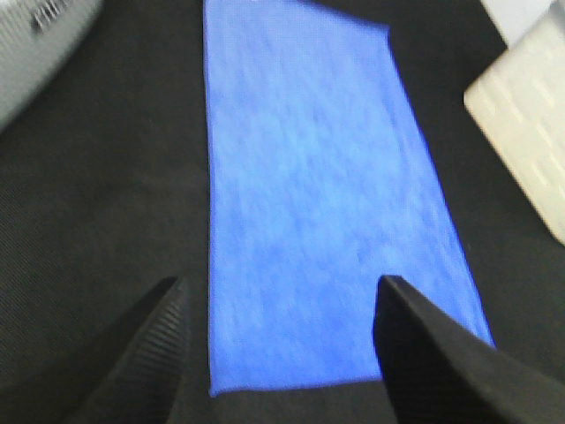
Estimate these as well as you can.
Prompt: left or right of the jaws: the fabric at (x=328, y=203)
Options: right | left
Response: right

Prompt: Estimate how much forward motion is left before the fingertips come level with the fabric at (x=328, y=203).
Options: 35.8 cm | 17.4 cm | 8.5 cm | 73.7 cm
Response: 35.8 cm

